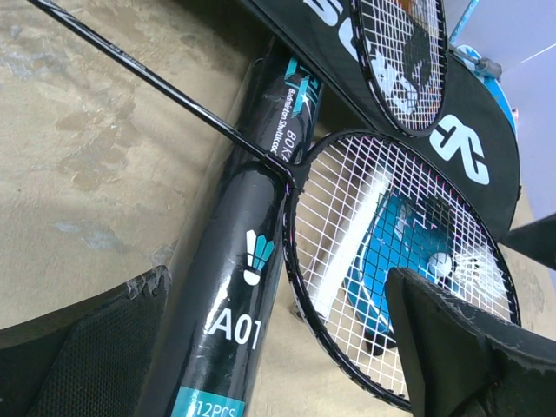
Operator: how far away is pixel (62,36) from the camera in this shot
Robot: 24.6 centimetres
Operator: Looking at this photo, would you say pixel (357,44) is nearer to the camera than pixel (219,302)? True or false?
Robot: False
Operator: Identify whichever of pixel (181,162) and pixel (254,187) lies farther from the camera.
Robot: Pixel (181,162)
